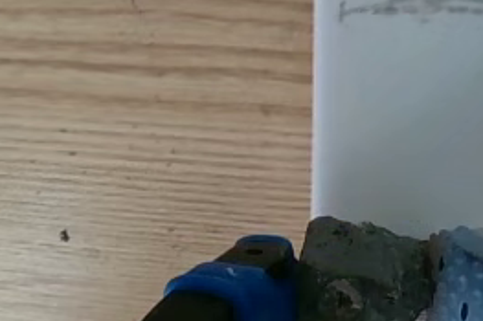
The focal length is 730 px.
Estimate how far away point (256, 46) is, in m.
0.129
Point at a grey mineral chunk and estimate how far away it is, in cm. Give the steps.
Location: (362, 281)
Endpoints: (297, 279), (426, 307)
Size in pixels = √((426 − 297)² + (307 − 279)²) = 132 px
Real size ≈ 2.4 cm
Distance = focal length × real size / size in pixels = 730 × 2.4 / 132 = 13.3 cm
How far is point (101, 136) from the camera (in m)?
0.141
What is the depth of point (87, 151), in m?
0.143
